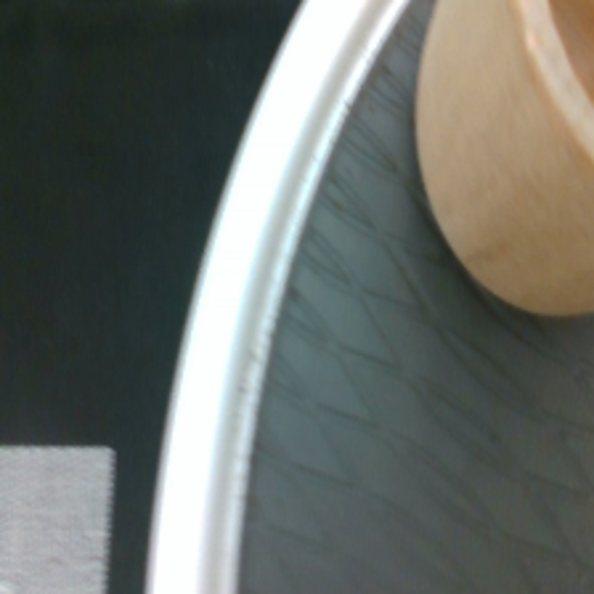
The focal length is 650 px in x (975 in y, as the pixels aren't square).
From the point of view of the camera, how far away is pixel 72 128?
13.37 inches

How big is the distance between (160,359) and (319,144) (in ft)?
0.64

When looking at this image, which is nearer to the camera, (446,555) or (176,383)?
(446,555)

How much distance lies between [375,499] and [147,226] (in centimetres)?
21.7

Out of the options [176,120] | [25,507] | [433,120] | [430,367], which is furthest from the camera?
[176,120]

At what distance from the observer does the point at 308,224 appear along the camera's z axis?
149 millimetres

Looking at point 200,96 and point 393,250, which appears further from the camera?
point 200,96

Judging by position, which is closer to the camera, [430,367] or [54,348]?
[430,367]

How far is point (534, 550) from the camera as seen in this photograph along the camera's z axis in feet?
0.48

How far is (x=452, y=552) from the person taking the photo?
0.14 meters

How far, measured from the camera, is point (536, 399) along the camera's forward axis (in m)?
0.15

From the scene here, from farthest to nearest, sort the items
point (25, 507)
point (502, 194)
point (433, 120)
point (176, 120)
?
point (176, 120) → point (25, 507) → point (433, 120) → point (502, 194)

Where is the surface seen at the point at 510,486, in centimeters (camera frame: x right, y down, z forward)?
(4.6, 2.8, 14.7)

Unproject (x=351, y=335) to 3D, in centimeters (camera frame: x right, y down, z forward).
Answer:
(1.0, 0.6, 14.8)

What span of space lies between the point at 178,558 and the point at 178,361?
19.3 cm

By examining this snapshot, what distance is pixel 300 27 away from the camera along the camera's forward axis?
14.7cm

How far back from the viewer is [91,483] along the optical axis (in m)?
0.32

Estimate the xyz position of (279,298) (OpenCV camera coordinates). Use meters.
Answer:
(-0.006, 0.000, 0.147)

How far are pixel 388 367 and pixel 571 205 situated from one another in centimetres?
6.3

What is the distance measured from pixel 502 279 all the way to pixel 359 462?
0.135ft

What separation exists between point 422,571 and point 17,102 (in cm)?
28.6

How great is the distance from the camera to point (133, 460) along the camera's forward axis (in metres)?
0.32

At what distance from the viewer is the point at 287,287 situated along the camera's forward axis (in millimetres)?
148
